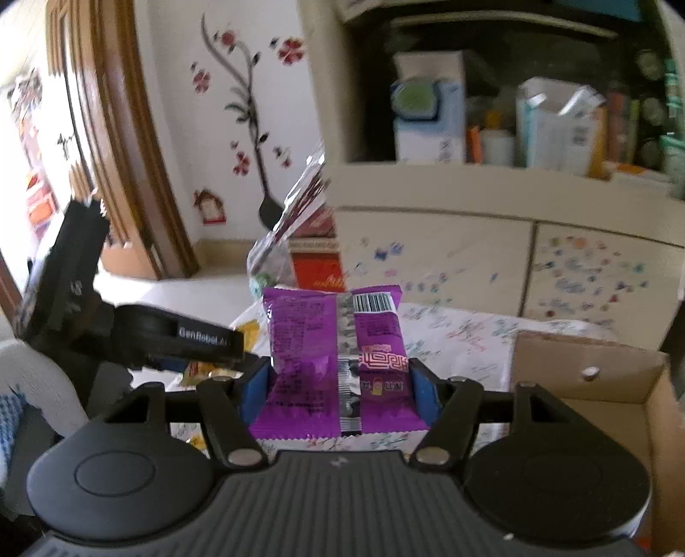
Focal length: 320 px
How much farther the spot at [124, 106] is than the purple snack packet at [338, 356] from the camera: seven hundred seventy-four millimetres.
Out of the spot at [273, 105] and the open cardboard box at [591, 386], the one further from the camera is the spot at [273, 105].
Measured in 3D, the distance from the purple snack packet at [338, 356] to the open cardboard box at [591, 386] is two hundred ninety millimetres.
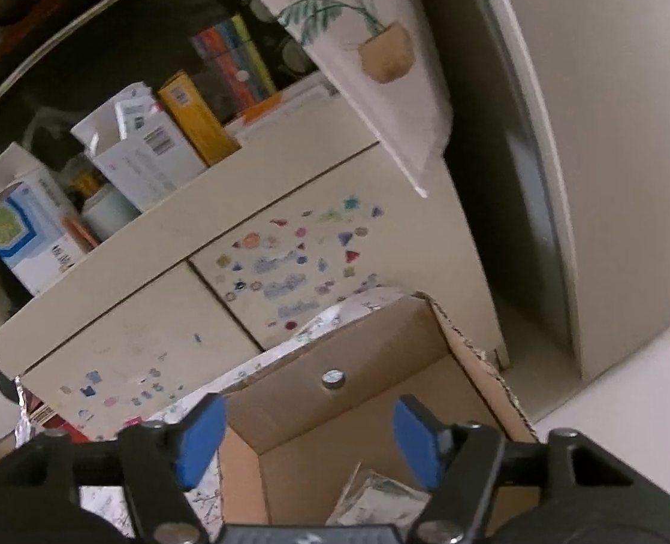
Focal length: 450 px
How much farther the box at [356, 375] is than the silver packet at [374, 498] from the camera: ninety-seven millimetres.
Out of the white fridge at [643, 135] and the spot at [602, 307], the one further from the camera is the spot at [602, 307].
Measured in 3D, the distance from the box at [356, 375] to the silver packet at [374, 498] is one hundred thirteen millimetres.
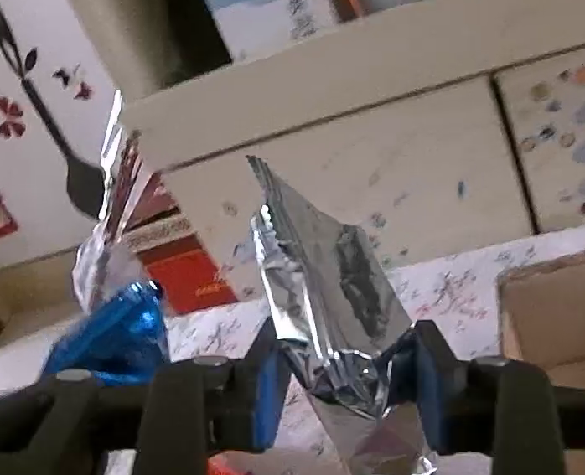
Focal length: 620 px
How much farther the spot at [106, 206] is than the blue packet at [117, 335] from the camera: seven hundred forty-four millimetres.
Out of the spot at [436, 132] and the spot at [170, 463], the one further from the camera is the spot at [436, 132].
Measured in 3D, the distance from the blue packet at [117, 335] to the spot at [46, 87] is nine hundred fifty-eight millimetres.
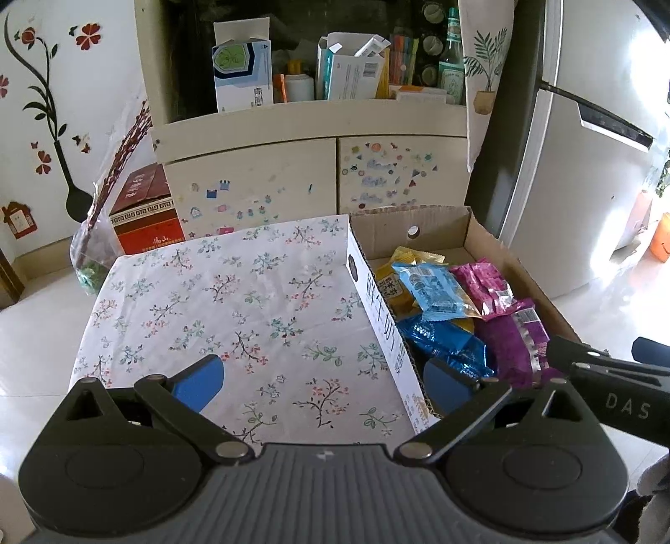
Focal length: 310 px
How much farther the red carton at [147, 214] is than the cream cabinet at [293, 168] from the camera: one hundred fifty-eight millimetres.
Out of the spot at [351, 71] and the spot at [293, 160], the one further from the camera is the spot at [293, 160].
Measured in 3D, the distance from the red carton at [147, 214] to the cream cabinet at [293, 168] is three hundred eighty-nine millimetres.
